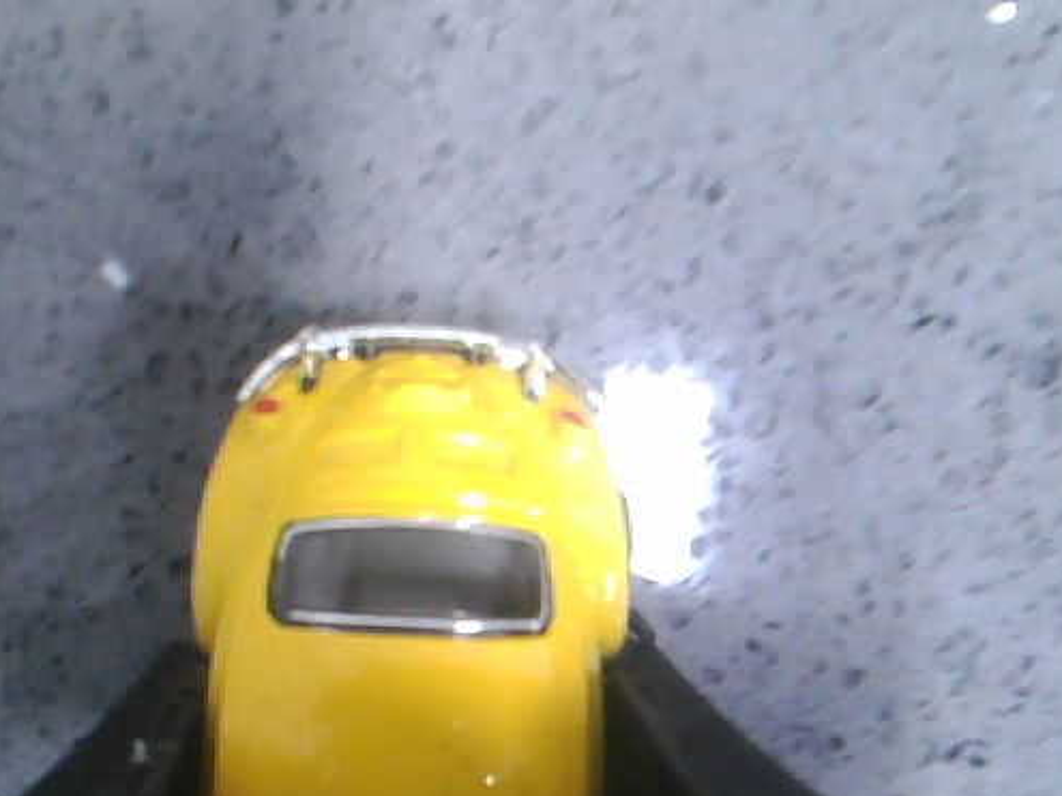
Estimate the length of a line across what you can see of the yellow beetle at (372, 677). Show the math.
Real size ≈ 3.5 cm
Edges: (211, 677), (599, 677)
Size in the image = 599 − 211 = 388 px
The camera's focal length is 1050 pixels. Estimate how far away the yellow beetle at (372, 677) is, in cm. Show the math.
Distance = focal length × real size ÷ size in the image = 1050 × 3.5 ÷ 388 = 9.5 cm
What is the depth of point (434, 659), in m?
0.089
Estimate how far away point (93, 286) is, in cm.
12.3
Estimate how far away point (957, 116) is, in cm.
12.2
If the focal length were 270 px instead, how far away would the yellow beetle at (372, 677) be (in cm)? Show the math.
Distance = focal length × real size ÷ size in the image = 270 × 3.5 ÷ 388 = 2.4 cm
